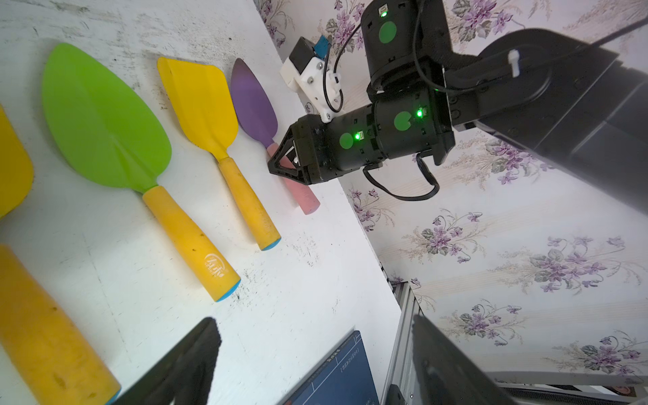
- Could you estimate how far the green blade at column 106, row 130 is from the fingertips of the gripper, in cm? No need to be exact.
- 21 cm
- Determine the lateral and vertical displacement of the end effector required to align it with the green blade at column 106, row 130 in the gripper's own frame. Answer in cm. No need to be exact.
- left 17 cm / up 5 cm
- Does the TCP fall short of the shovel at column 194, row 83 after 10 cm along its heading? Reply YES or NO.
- YES
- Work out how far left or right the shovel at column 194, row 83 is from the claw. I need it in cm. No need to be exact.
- left 14 cm
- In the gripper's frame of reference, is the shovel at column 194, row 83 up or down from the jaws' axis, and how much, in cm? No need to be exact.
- up 8 cm
